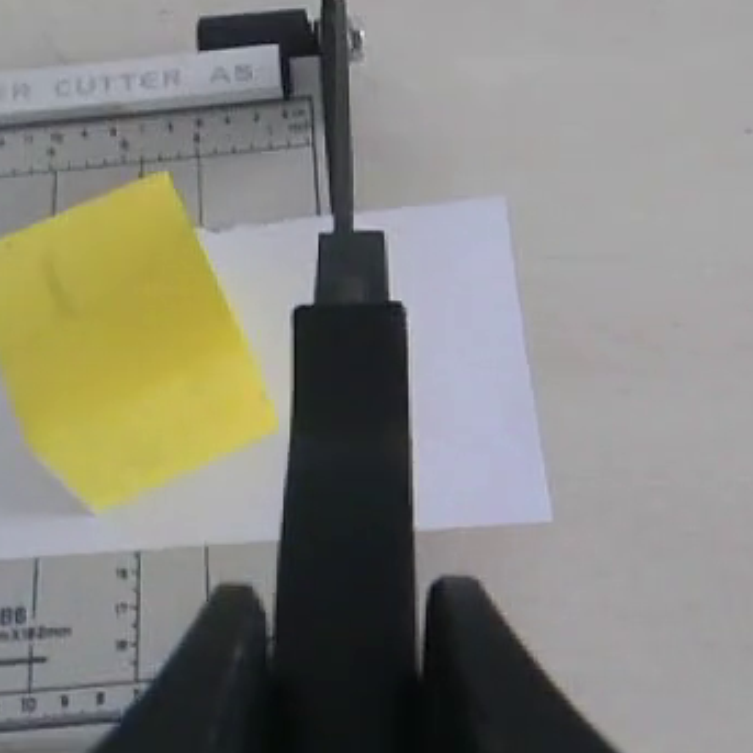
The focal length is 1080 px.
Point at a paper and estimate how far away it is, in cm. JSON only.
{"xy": [117, 345], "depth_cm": 26.7}
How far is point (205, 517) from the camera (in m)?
0.309
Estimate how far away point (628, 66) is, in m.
0.395
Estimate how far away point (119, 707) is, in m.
0.290
